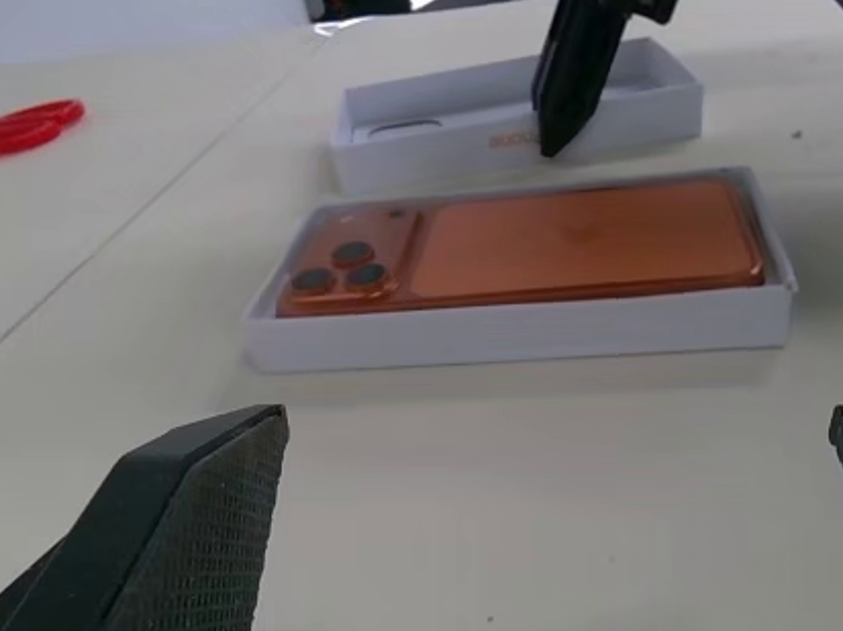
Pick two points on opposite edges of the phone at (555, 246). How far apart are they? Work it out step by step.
Real size: about 16.2 cm
Edge pixels: (293, 266), (755, 231)
Apparent size = sqrt((755 - 293)^2 + (266 - 231)^2) = 463 px
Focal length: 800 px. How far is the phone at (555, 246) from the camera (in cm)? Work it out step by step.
Distance = focal length * real size / apparent size = 800 * 16.2 / 463 = 28.0 cm
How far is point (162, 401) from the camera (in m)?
0.27
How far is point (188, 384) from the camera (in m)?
0.28
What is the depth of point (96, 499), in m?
0.07
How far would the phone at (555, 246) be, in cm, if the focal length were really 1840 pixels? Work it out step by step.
Distance = focal length * real size / apparent size = 1840 * 16.2 / 463 = 64.4 cm
